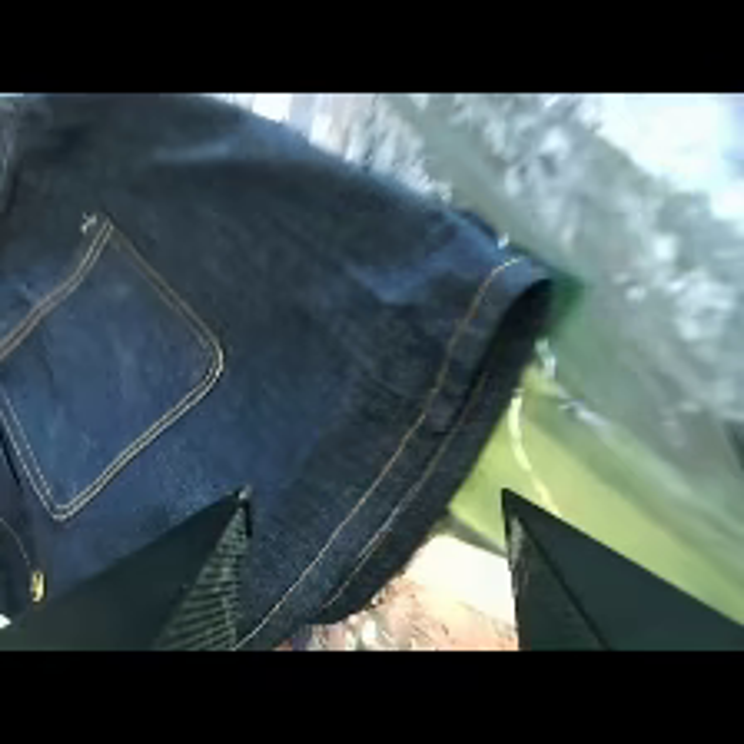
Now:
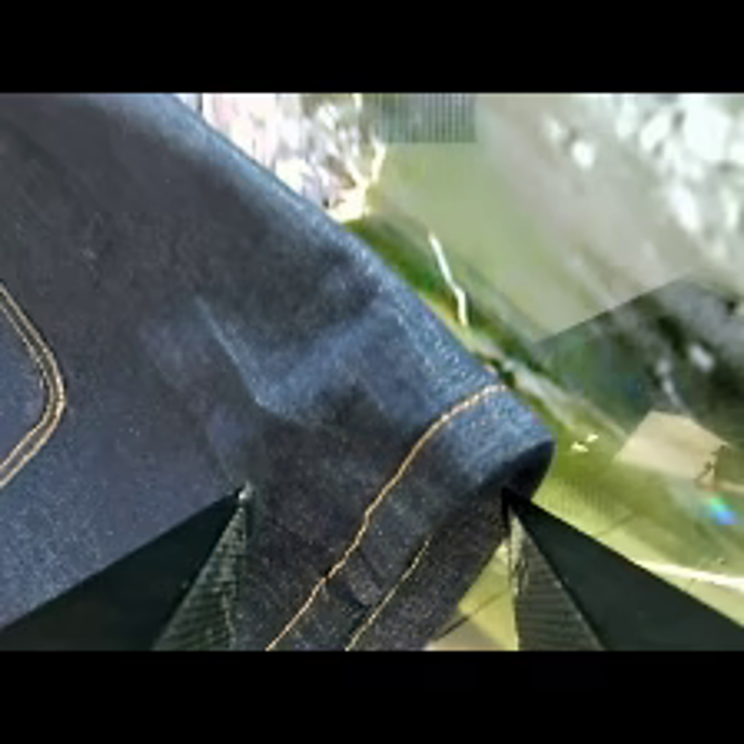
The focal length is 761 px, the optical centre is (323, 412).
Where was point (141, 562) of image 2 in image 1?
on the gripper
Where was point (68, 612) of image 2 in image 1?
on the gripper
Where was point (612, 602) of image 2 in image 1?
on the gripper
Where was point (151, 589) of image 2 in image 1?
on the gripper
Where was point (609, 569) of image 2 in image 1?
on the gripper
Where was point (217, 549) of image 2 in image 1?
on the gripper
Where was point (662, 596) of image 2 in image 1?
on the gripper
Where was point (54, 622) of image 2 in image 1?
on the gripper
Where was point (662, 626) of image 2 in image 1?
on the gripper
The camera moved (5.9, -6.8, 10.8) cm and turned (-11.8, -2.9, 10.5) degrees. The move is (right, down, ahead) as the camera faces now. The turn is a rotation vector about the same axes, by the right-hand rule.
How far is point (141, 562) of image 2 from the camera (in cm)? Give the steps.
In image 1: it moves with the camera, so can't triangulate
Depth by eye ≈ 13.1 cm
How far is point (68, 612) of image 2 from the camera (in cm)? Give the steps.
In image 1: it moves with the camera, so can't triangulate
Depth by eye ≈ 11.2 cm
